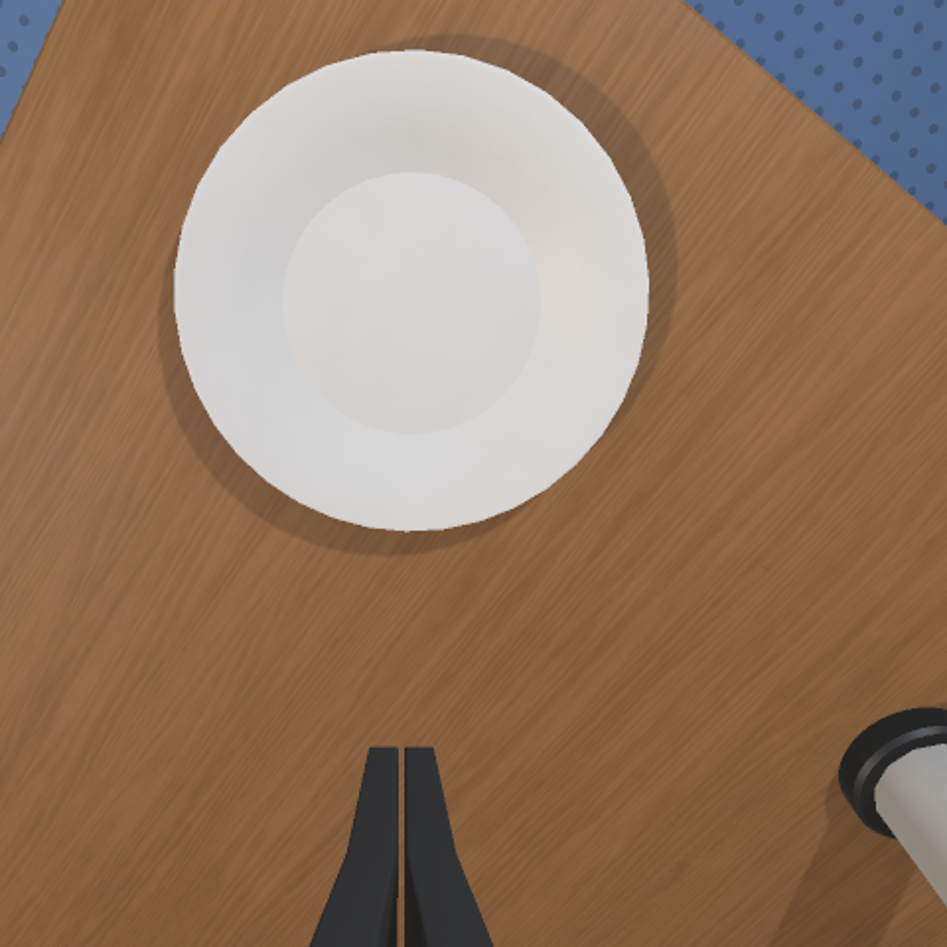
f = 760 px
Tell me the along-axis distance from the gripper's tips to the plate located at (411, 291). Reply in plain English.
Counting only the direction the gripper points, the plate located at (411, 291) is ahead of the jaw tips by 29.2 centimetres.
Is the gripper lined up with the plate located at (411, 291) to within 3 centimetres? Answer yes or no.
no
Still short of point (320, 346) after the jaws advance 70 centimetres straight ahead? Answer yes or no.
no
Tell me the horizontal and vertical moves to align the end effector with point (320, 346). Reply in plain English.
To line the gripper up with point (320, 346), it should move 4.1 centimetres left and 2.4 centimetres up.
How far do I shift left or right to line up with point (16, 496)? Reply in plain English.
The side offset from the fingertips to point (16, 496) works out to 21.3 centimetres left.
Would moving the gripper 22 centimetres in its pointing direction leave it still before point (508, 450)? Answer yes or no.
yes
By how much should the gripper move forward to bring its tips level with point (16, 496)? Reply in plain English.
Looking down the gripper's axis, the fingertips are behind point (16, 496) by 30.5 centimetres.
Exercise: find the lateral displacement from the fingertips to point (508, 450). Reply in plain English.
For the fingers to line up with point (508, 450), the hand should shift 5.5 centimetres right.
